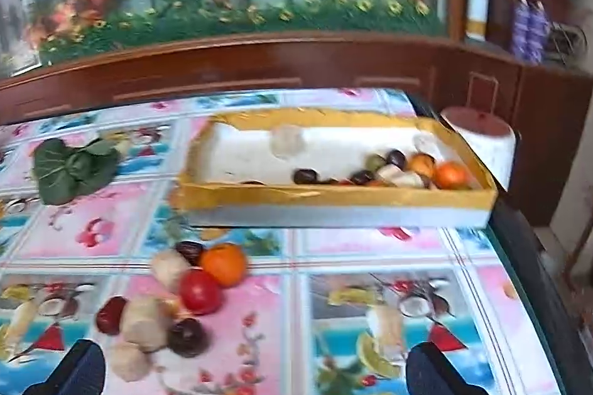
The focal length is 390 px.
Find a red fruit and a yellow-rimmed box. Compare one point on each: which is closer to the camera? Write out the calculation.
Red fruit: pixel (201, 291), depth ≈ 26.4 cm
Yellow-rimmed box: pixel (335, 196), depth ≈ 30.9 cm
Comparison: 26.4 < 30.9
Closer: red fruit
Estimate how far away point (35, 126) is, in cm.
59.3
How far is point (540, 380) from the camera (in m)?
0.196
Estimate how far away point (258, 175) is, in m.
0.419
